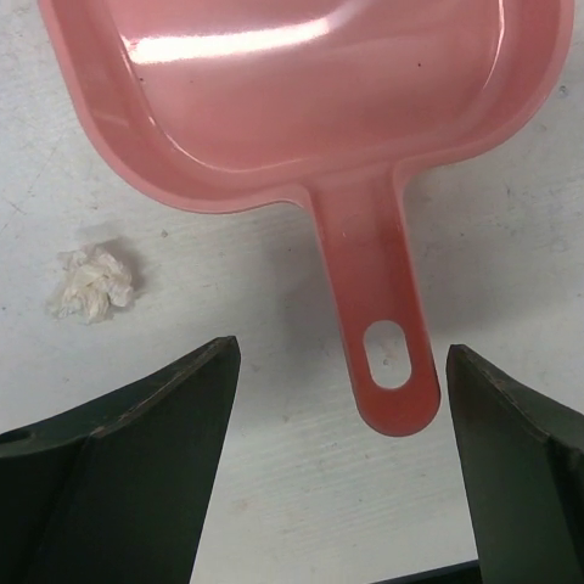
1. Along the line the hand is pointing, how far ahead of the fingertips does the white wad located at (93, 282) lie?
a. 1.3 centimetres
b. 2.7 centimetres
b
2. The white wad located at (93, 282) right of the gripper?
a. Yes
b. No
b
